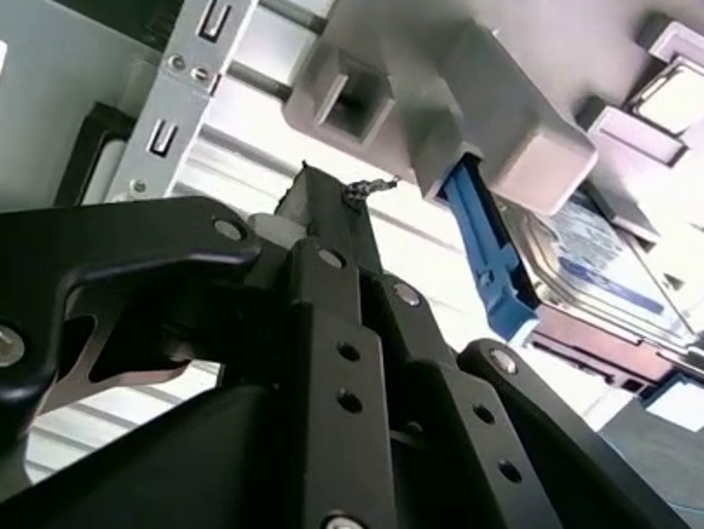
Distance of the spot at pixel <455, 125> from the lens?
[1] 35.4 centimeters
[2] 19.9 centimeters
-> [1] 35.4 centimeters
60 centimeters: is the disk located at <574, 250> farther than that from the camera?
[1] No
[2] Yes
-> [1] No
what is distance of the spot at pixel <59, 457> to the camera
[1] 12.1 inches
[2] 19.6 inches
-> [2] 19.6 inches
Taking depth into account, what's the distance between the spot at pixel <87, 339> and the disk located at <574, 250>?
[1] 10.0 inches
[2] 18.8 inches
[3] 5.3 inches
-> [1] 10.0 inches
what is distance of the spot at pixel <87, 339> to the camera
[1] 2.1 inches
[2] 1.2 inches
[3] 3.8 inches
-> [3] 3.8 inches
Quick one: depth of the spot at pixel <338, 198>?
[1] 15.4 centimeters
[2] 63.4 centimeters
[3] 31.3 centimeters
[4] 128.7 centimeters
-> [1] 15.4 centimeters
